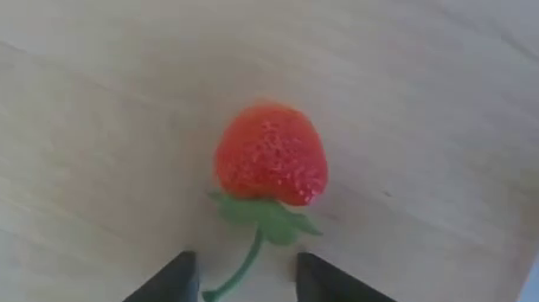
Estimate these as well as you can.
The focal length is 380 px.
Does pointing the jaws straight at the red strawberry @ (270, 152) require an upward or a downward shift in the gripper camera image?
Up.
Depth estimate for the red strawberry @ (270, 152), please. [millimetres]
Roughly 89 millimetres.
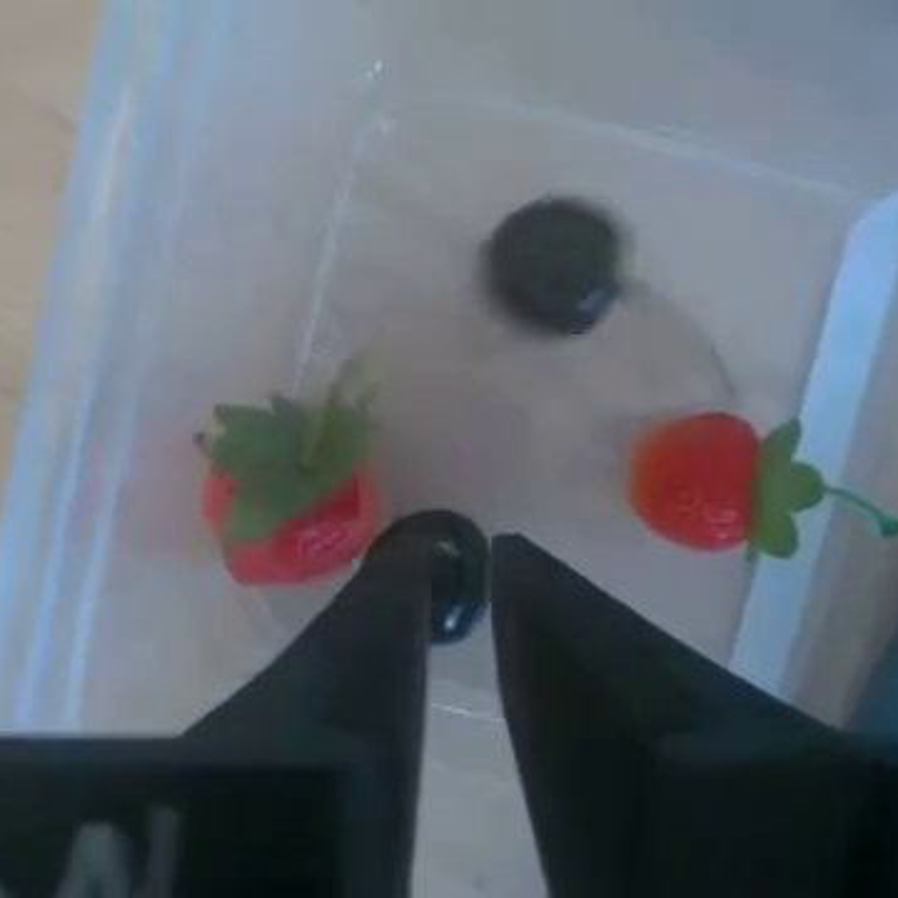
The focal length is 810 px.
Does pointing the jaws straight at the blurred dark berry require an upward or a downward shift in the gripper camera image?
Up.
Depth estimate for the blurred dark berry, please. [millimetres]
Roughly 161 millimetres.
